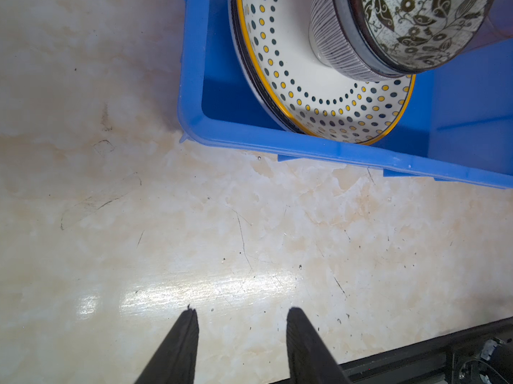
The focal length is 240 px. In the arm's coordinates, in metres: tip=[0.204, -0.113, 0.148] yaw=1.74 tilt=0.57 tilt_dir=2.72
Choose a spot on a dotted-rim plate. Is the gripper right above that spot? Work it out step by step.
Dotted-rim plate: pixel (312, 94)
Where the gripper would land: (185, 247)
Offset right in the picture ≈ 0.113 m
Offset up in the picture ≈ 0.134 m
Picture right, in the arm's axes = (cos(yaw), sin(yaw)) = (cos(1.74), sin(1.74)) = (-0.168, 0.986)
Picture up, in the arm's axes = (-sin(yaw), cos(yaw)) = (-0.986, -0.168)
Move = offset right × picture right + offset up × picture up = 0.113 × (-0.168, 0.986) + 0.134 × (-0.986, -0.168) = (-0.151, 0.089) m
Goal = tip + move = (0.204, -0.113) + (-0.151, 0.089) = (0.053, -0.024) m
Distance to move = √((-0.151)² + 0.089²) = 0.175 m
Lined up (within 0.02 m)? 0.175 ≥ 0.02, so no
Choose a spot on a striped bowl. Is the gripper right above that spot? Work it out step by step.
Striped bowl: pixel (324, 39)
Where the gripper would land: (185, 247)
Offset right in the picture ≈ 0.094 m
Offset up in the picture ≈ 0.157 m
Picture right, in the arm's axes = (cos(yaw), sin(yaw)) = (cos(1.74), sin(1.74)) = (-0.168, 0.986)
Picture up, in the arm's axes = (-sin(yaw), cos(yaw)) = (-0.986, -0.168)
Move = offset right × picture right + offset up × picture up = 0.094 × (-0.168, 0.986) + 0.157 × (-0.986, -0.168) = (-0.171, 0.066) m
Goal = tip + move = (0.204, -0.113) + (-0.171, 0.066) = (0.033, -0.047) m
Distance to move = √((-0.171)² + 0.066²) = 0.183 m
Lined up (within 0.02 m)? 0.183 ≥ 0.02, so no
